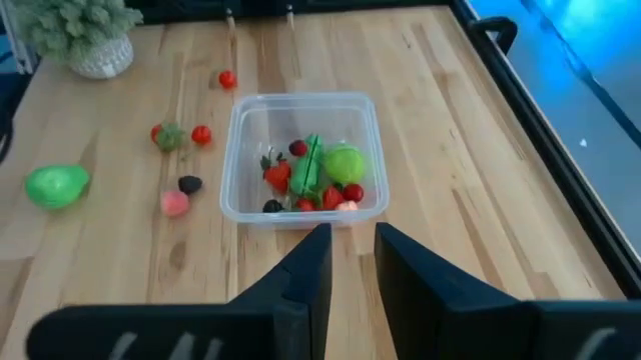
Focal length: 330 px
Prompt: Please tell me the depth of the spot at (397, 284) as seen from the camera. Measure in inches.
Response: 3.2 in

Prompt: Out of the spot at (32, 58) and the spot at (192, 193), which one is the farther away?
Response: The spot at (32, 58)

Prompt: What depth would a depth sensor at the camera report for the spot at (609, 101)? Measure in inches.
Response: 72.7 in

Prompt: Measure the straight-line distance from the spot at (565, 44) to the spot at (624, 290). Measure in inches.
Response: 95.8 in

